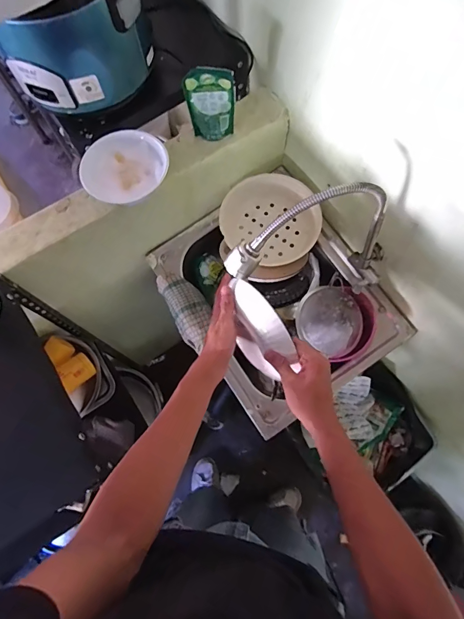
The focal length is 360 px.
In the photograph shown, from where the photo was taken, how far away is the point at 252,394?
2.622 ft

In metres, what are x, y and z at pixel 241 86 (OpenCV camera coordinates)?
(0.021, -0.491, 0.801)

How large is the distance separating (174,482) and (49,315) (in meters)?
0.547

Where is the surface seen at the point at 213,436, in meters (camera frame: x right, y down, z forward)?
(-0.075, 0.514, 1.470)

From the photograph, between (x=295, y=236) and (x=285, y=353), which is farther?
(x=295, y=236)

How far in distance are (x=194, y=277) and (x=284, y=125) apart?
1.296ft

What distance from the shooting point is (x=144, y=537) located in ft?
1.318

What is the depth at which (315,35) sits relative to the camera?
1.955 ft

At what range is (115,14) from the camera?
54.1 cm

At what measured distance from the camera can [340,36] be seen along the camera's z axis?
0.572m

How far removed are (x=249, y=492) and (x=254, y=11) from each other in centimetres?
146.9

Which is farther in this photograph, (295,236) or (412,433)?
(412,433)

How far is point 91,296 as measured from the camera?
0.877 m

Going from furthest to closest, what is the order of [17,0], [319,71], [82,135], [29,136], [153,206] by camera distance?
[29,136]
[153,206]
[82,135]
[319,71]
[17,0]

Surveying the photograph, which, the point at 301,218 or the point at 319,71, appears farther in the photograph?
the point at 301,218

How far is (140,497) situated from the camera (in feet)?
1.374

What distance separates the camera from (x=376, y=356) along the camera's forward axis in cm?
79.4

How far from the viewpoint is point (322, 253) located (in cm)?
86.4

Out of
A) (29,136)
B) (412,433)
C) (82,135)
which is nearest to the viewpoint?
(82,135)

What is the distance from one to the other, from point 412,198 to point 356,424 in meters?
0.668

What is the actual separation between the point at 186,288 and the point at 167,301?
0.184 ft

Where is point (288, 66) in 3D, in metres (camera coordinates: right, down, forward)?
(0.103, -0.446, 0.670)

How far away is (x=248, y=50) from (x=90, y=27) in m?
0.302
